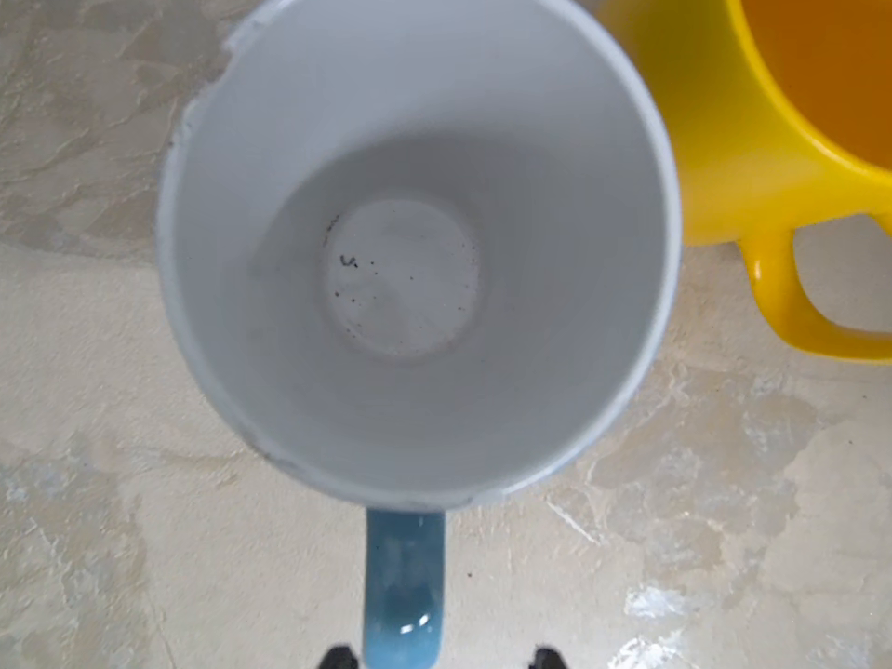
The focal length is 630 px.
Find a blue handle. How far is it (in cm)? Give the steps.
Location: (406, 537)
Edge pixels: (365, 593), (443, 595)
Apparent size = √((443 - 365)² + (595 - 593)²) = 78 px
Real size ≈ 1.4 cm
Distance = focal length · real size / apparent size = 630 · 1.4 / 78 = 11.3 cm
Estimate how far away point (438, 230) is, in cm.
19.6
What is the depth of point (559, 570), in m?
0.204
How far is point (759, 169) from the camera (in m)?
0.118
